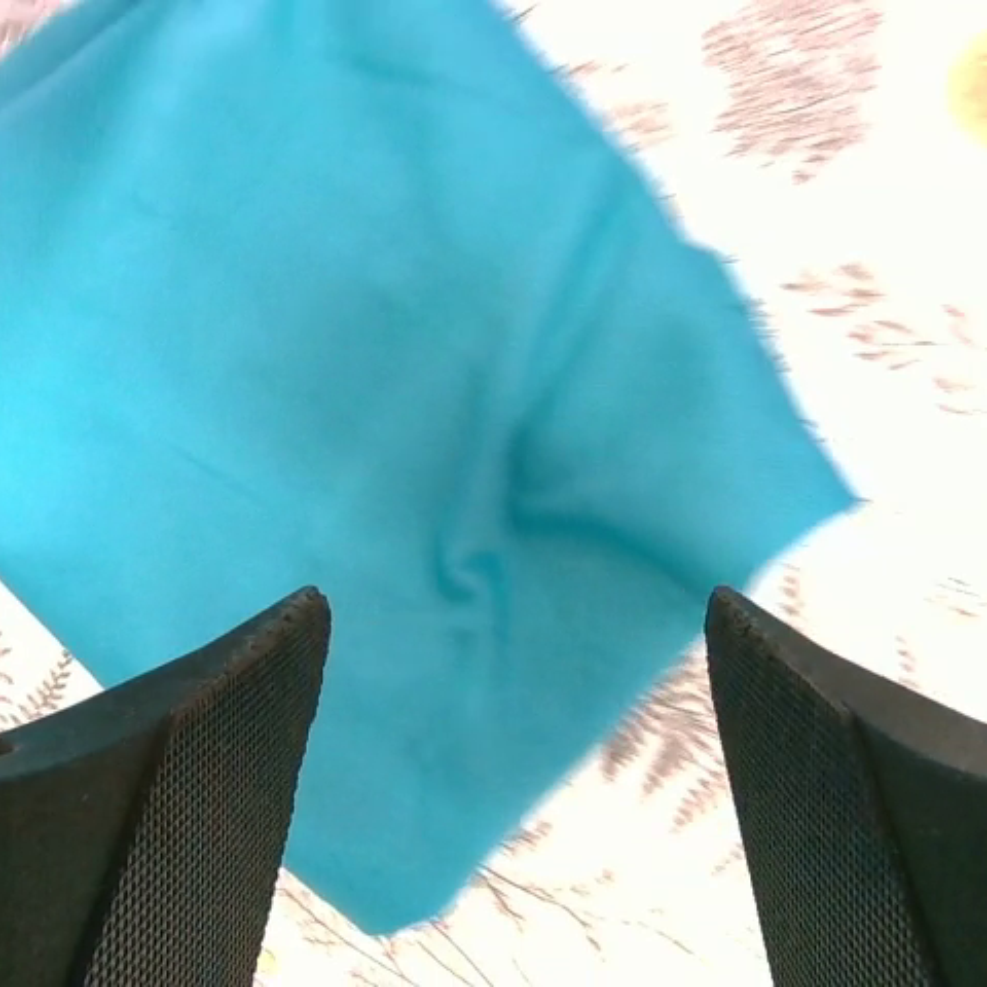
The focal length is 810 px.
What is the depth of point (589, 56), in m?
0.236
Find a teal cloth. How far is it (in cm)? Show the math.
Pixel: (317, 350)
Opposite edges: (9, 53), (645, 692)
Apparent span = √((645 - 9)² + (692 - 53)²) = 902 px
True span ≈ 27.3 cm
Depth = focal length · true span / apparent span = 810 · 27.3 / 902 = 24.5 cm
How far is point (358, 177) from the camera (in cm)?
23.0
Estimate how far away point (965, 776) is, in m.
0.064
